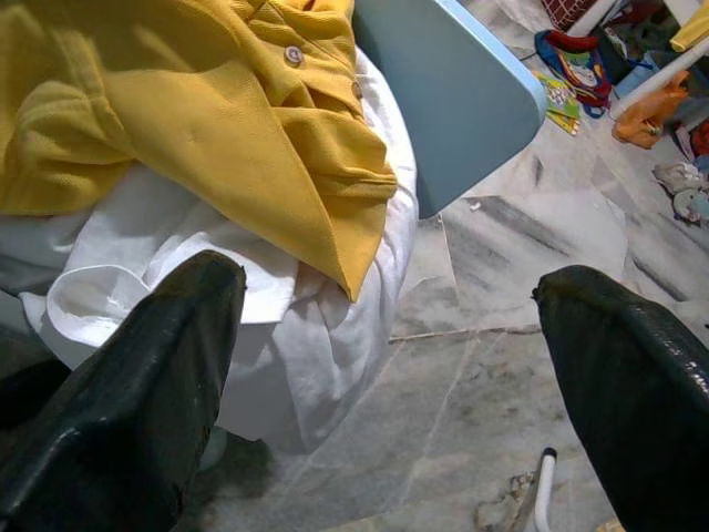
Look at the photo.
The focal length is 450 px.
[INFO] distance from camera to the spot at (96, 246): 21.5 cm.
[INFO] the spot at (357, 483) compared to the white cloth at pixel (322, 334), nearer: The white cloth at pixel (322, 334).
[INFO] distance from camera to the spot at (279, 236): 22.3 cm.
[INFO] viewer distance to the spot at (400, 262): 32.3 cm.
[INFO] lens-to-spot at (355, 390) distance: 29.9 cm.
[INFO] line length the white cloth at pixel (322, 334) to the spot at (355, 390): 6.4 cm.
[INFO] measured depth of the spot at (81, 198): 21.4 cm.
